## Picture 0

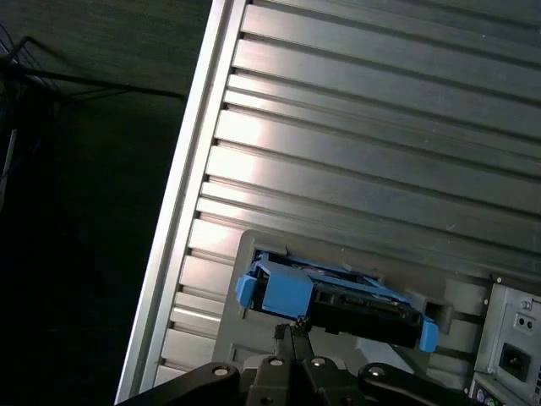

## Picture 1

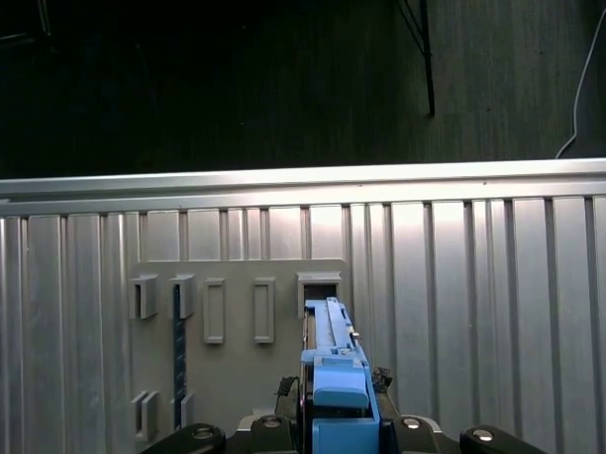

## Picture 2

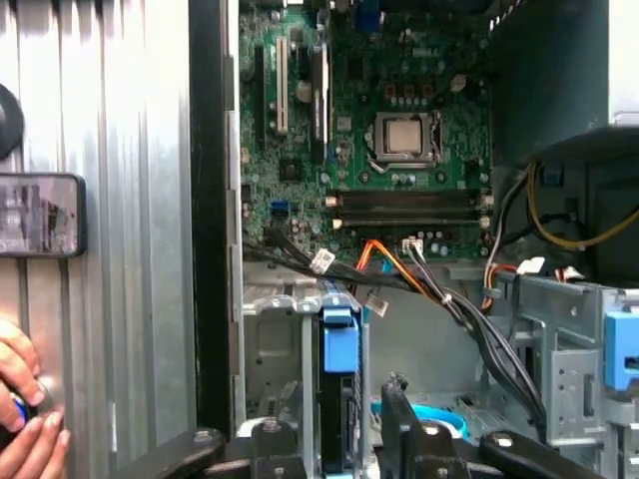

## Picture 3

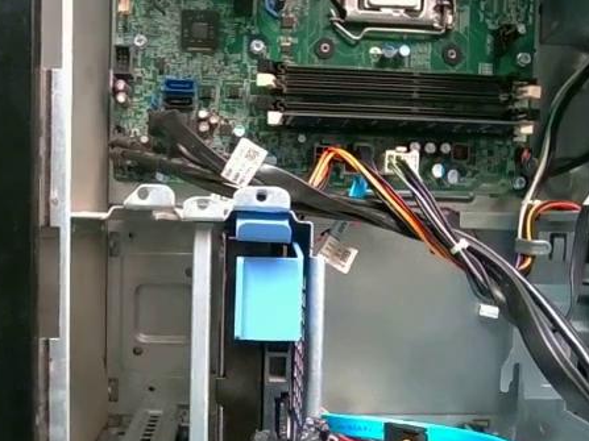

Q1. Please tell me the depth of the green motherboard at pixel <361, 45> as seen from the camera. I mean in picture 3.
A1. The green motherboard at pixel <361, 45> lies at roughly 308 mm from the camera.

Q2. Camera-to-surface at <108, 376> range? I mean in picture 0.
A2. The range from the camera to the surface at <108, 376> is 1175 mm.

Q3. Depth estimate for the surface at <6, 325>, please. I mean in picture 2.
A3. The camera sees the surface at <6, 325> at a depth of 374 mm.

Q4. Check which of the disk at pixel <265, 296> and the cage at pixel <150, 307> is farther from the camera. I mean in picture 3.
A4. Between the disk at pixel <265, 296> and the cage at pixel <150, 307>, the object deeper in the scene is the cage.

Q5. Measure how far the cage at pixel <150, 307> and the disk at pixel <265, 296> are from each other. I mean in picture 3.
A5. In the real scene, the cage at pixel <150, 307> and the disk at pixel <265, 296> are separated by 166 mm, point to point.

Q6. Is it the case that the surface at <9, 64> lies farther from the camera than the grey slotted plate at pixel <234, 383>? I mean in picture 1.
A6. yes

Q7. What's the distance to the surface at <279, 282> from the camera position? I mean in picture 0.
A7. The distance between the lens and the surface at <279, 282> is 193 mm.

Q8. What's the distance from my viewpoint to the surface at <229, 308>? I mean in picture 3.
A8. By my estimate, the surface at <229, 308> is 163 mm from the camera.

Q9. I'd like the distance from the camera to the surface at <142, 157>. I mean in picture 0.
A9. The range from the camera to the surface at <142, 157> is 1179 mm.

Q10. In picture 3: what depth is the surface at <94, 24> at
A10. Relative to the camera, the surface at <94, 24> sits at a depth of 256 mm.

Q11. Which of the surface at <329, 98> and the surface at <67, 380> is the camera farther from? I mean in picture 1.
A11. Of the surface at <329, 98> and the surface at <67, 380>, the one sitting further away is the surface at <329, 98>.

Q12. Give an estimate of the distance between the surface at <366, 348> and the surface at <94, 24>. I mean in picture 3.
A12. The direct distance between the surface at <366, 348> and the surface at <94, 24> works out to 240 mm.

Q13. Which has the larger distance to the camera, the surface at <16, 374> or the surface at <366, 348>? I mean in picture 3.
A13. For the surface at <16, 374> versus the surface at <366, 348>, the deeper object is the surface at <366, 348>.

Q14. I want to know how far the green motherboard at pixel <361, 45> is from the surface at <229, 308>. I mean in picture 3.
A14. A straight line from the green motherboard at pixel <361, 45> to the surface at <229, 308> would be 202 mm long.

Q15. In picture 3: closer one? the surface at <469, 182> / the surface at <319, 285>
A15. The nearer to the camera, of the surface at <469, 182> and the surface at <319, 285>, is the surface at <319, 285>.

